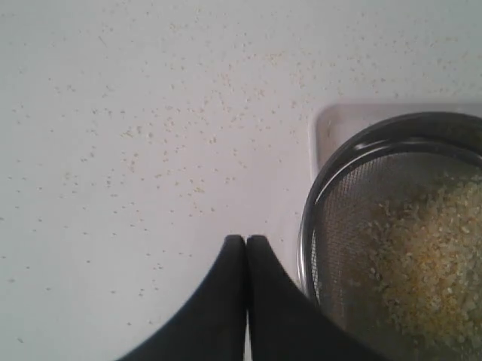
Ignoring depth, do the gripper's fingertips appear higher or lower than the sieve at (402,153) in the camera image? lower
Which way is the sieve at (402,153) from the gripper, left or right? right
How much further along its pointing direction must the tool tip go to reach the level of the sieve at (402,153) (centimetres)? 18.4
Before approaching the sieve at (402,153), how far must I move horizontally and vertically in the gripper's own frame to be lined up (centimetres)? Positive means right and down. 13.0, 2.7
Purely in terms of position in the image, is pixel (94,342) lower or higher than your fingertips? lower
